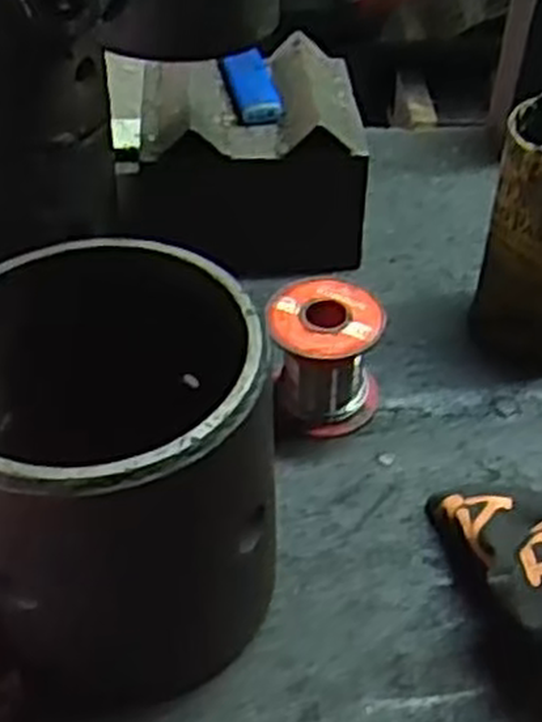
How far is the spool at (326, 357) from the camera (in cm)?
44.4
